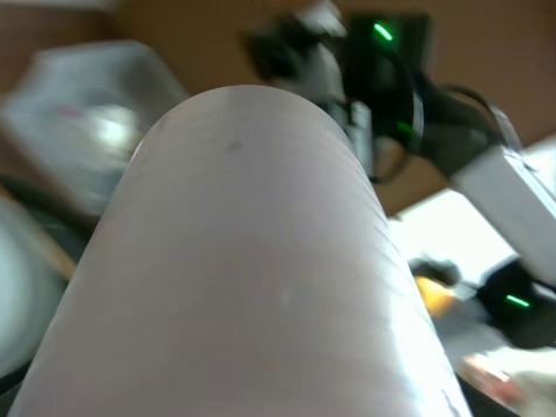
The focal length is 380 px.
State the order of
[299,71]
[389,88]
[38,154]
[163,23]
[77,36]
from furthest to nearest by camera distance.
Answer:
1. [163,23]
2. [77,36]
3. [38,154]
4. [389,88]
5. [299,71]

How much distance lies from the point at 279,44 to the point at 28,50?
19.25 inches

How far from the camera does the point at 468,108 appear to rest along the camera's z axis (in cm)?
33.2

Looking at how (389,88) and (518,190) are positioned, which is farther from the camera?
(518,190)

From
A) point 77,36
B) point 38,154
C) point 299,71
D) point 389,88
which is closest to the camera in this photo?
point 299,71

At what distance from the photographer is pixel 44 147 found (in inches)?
17.66

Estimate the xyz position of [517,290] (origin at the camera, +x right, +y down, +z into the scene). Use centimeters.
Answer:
(25.7, 8.8, 42.8)

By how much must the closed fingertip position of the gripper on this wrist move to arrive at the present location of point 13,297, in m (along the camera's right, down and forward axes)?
(-0.245, 0.052, 0.243)

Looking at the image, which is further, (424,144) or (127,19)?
(127,19)

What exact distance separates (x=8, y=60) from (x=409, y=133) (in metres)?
0.543

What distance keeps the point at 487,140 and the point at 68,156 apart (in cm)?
46.7

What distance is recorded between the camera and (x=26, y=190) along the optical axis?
1.283 ft

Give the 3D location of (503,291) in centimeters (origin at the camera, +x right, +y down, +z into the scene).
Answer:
(24.8, 9.2, 43.8)

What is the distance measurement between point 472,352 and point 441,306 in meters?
0.059

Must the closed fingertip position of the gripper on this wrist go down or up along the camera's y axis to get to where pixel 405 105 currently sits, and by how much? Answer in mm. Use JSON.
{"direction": "up", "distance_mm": 120}

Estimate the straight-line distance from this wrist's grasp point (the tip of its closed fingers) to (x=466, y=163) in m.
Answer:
0.319

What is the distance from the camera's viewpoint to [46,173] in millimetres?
452

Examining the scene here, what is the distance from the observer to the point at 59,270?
1.283 ft

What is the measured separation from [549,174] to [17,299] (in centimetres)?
294.8

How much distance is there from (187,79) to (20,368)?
696 mm

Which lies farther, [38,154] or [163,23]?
[163,23]

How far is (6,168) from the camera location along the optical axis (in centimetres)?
40.7

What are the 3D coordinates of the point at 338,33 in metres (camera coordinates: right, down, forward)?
(0.049, -0.142, 0.310)

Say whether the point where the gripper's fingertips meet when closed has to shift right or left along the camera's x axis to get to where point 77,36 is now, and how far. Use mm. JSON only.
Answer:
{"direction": "left", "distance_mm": 377}

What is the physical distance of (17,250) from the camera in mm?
357

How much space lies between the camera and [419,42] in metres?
0.313

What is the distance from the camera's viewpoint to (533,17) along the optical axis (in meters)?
0.827
